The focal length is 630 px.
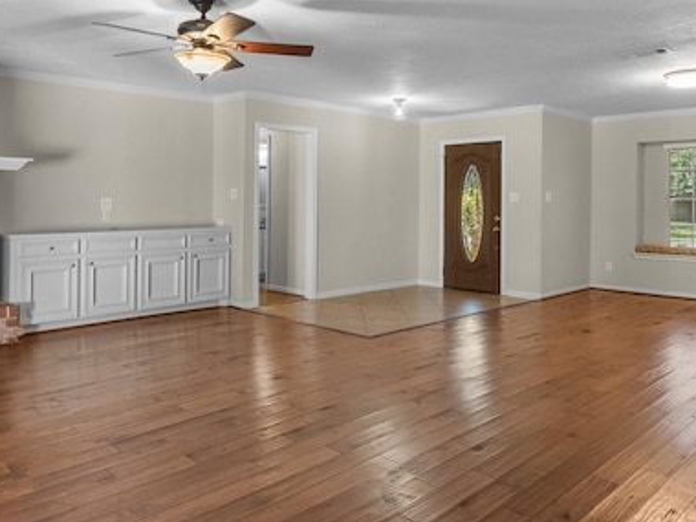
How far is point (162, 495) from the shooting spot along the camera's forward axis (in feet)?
8.47

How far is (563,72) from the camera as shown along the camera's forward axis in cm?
550

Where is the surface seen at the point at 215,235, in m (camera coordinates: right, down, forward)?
(-1.40, -0.28, 6.52)

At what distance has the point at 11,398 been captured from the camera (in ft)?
12.1

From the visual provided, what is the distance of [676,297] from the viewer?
801 centimetres

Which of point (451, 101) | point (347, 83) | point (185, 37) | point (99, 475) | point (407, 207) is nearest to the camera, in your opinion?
point (99, 475)

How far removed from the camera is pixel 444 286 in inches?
335

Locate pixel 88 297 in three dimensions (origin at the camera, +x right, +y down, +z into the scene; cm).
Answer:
(-233, 32, 556)

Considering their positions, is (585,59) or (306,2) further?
(585,59)

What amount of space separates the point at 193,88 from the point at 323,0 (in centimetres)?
313

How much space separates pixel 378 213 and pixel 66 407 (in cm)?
520

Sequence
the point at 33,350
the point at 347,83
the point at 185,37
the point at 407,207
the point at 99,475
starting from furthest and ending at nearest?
the point at 407,207 > the point at 347,83 > the point at 33,350 > the point at 185,37 > the point at 99,475

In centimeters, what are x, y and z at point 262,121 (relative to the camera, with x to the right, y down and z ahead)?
(-92, -151, 661)

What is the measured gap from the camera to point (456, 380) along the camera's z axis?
426cm

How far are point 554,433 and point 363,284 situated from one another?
15.6 ft

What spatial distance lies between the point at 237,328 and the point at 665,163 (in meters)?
5.92

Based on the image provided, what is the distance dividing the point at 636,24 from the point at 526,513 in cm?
309

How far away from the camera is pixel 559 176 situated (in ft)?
25.8

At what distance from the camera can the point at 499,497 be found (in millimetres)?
2663

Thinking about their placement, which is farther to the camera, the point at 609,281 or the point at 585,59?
the point at 609,281

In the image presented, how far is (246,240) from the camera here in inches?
261

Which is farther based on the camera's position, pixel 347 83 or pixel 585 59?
pixel 347 83

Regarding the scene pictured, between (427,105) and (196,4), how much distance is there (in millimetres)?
4331
